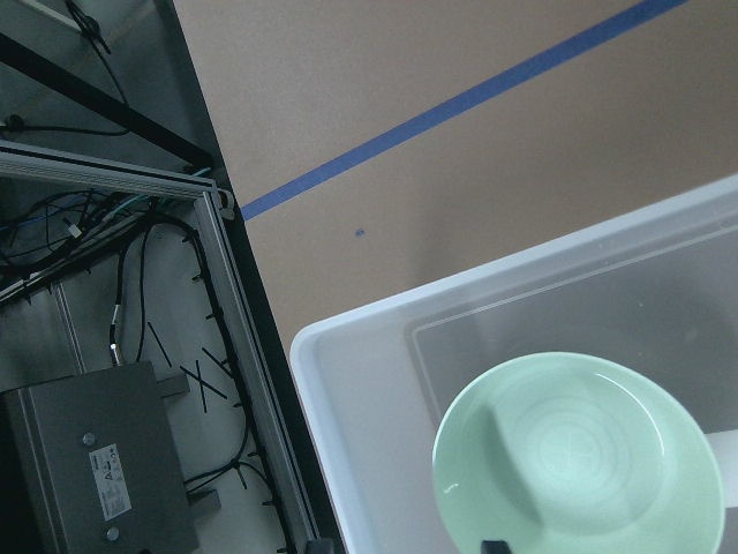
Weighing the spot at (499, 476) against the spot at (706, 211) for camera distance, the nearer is the spot at (706, 211).
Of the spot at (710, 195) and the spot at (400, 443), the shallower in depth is the spot at (710, 195).
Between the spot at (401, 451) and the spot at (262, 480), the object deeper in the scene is the spot at (262, 480).
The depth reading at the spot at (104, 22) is 158.0cm.
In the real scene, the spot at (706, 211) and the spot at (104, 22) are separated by 178.6cm, point to point.
